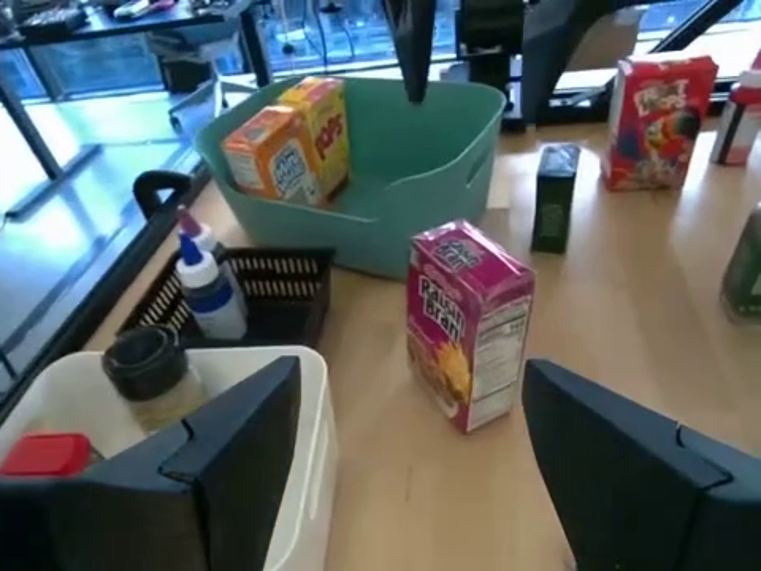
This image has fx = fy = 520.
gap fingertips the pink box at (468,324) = 18.2 centimetres
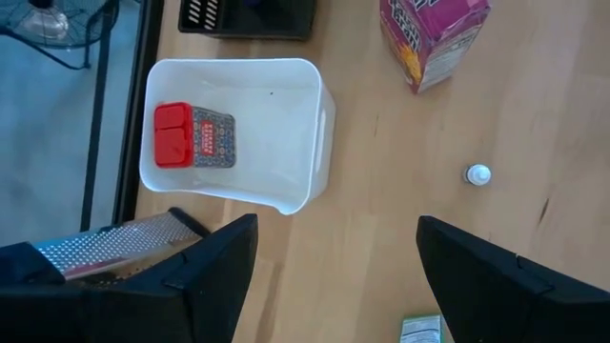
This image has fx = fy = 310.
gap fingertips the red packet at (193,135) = 24.9 centimetres
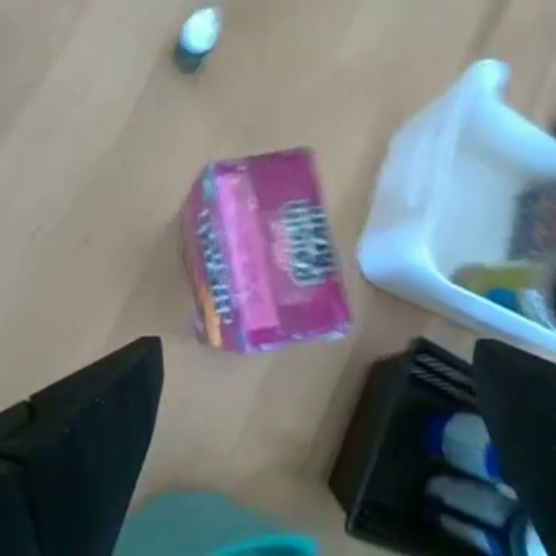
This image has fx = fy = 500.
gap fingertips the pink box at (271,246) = 7.3 centimetres
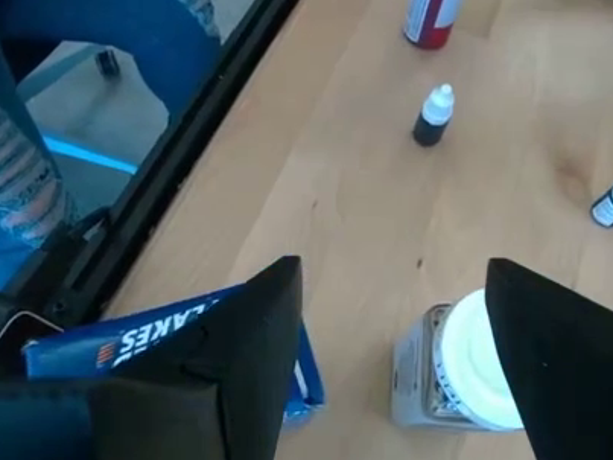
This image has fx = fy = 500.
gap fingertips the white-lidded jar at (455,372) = 6.4 centimetres
